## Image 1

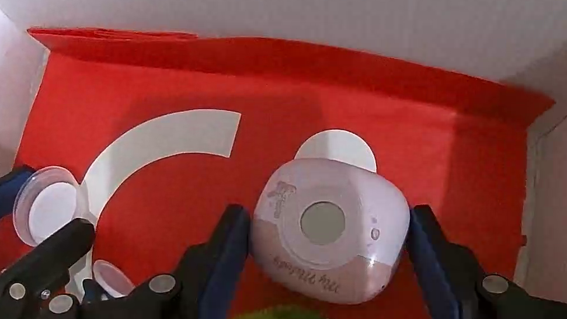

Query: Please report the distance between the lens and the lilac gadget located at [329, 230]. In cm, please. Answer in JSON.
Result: {"value_cm": 10.2}
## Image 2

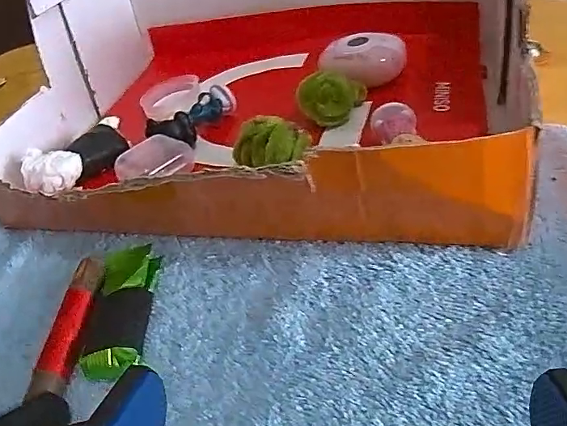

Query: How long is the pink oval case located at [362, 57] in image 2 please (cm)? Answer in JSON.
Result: {"value_cm": 5.1}
